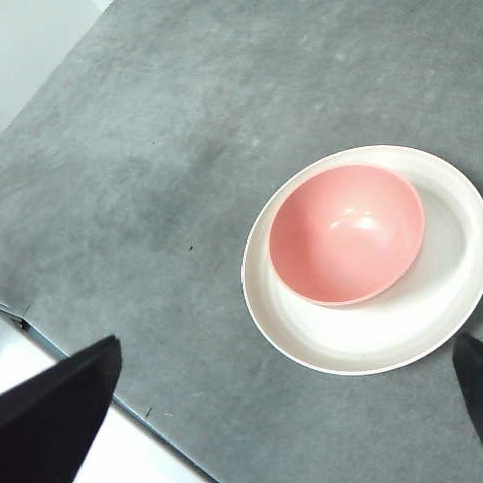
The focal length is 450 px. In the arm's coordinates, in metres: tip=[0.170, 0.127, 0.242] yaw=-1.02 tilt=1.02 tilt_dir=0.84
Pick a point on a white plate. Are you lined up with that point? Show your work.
White plate: at (380, 334)
Spot straight below the gripper: (435, 463)
Offset right in the picture ≈ -0.023 m
Offset up in the picture ≈ 0.087 m
Picture right, in the arm's axes = (cos(yaw), sin(yaw)) = (cos(-1.02), sin(-1.02)) = (0.523, -0.852)
Picture up, in the arm's axes = (-sin(yaw), cos(yaw)) = (0.852, 0.523)
Move = offset right · picture right + offset up · picture up = -0.023 · (0.523, -0.852) + 0.087 · (0.852, 0.523) = (0.062, 0.065) m
New position = tip + move = (0.170, 0.127) + (0.062, 0.065) = (0.232, 0.192) m
Length of the move = √(0.062² + 0.065²) = 0.090 m
Lined up (within 0.02 m)? 0.090 ≥ 0.02, so no
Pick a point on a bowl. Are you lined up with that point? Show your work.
Bowl: at (346, 231)
Spot straight below the gripper: (435, 463)
Offset right in the picture ≈ -0.041 m
Offset up in the picture ≈ 0.182 m
Picture right, in the arm's axes = (cos(yaw), sin(yaw)) = (cos(-1.02), sin(-1.02)) = (0.523, -0.852)
Picture up, in the arm's axes = (-sin(yaw), cos(yaw)) = (0.852, 0.523)
Move = offset right · picture right + offset up · picture up = -0.041 · (0.523, -0.852) + 0.182 · (0.852, 0.523) = (0.134, 0.130) m
New position = tip + move = (0.170, 0.127) + (0.134, 0.130) = (0.304, 0.257) m
Length of the move = √(0.134² + 0.130²) = 0.187 m
Lined up (within 0.02 m)? 0.187 ≥ 0.02, so no
